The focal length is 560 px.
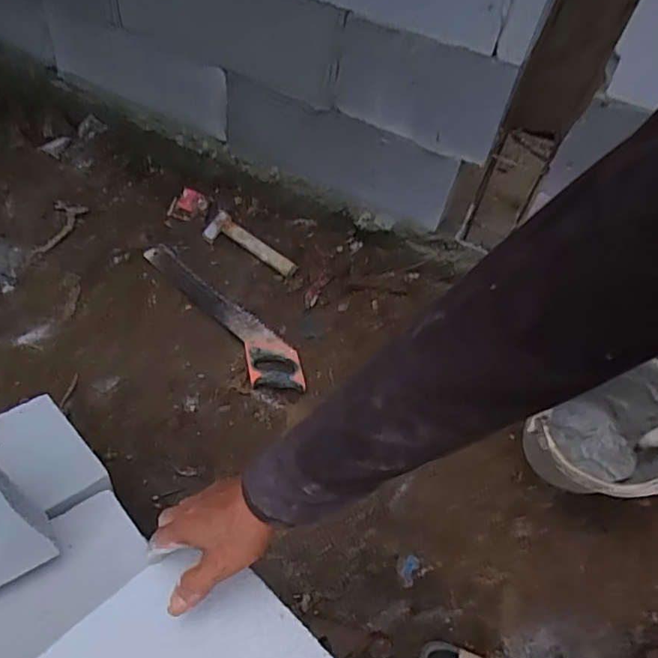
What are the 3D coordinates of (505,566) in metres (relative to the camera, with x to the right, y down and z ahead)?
(0.312, 0.423, 1.001)

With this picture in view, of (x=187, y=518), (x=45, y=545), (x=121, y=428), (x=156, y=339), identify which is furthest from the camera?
(x=156, y=339)

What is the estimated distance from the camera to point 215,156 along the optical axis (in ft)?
4.896

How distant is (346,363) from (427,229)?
391 millimetres

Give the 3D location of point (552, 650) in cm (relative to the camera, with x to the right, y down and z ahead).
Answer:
(36.6, 52.9, 91.9)

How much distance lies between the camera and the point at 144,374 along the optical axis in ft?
3.769

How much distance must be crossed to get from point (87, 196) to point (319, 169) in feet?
2.102

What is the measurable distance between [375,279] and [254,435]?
1.655ft

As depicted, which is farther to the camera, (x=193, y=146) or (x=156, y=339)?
(x=193, y=146)

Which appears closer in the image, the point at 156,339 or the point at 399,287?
the point at 156,339

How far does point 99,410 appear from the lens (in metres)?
1.075

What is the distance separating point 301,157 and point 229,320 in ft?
1.437

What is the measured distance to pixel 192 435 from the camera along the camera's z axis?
107.1 cm

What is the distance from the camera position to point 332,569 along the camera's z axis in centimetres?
94.8

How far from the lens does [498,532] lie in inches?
41.56

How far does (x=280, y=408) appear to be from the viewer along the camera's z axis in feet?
3.708

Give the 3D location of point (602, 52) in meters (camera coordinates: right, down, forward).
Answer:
(0.700, -0.711, 1.611)

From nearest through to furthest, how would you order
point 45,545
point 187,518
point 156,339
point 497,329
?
1. point 497,329
2. point 187,518
3. point 45,545
4. point 156,339

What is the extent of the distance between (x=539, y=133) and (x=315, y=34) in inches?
32.53

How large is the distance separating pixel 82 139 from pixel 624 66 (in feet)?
4.293

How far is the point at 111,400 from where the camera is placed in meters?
1.091

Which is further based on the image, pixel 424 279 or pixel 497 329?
pixel 424 279

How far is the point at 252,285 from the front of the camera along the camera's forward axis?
52.47 inches
